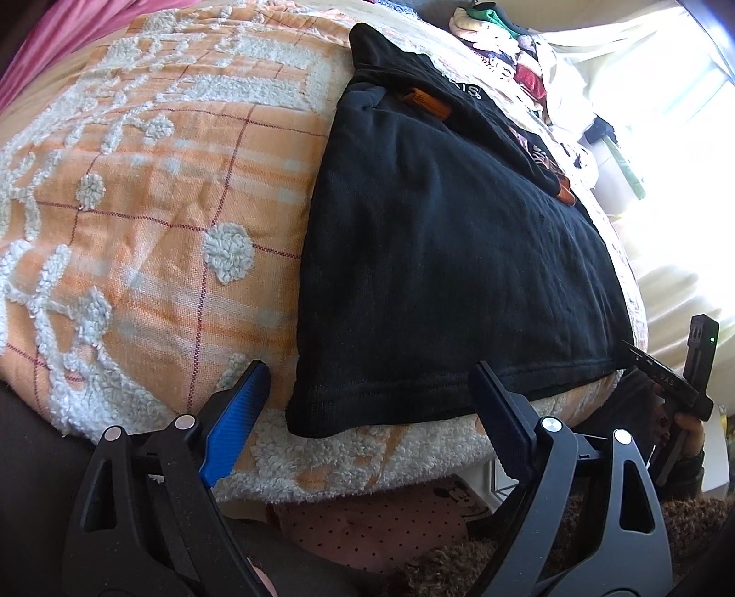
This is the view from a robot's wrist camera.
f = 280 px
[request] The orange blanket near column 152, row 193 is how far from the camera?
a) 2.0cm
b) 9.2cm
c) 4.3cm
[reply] b
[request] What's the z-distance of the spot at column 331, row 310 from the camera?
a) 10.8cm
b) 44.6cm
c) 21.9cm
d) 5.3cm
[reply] a
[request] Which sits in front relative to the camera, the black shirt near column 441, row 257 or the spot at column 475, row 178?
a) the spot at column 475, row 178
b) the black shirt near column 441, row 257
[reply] b
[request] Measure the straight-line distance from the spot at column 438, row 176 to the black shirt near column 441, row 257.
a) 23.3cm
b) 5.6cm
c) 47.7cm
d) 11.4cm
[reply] b
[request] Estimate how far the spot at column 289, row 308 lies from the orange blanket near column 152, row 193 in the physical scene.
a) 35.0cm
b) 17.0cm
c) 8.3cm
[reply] c
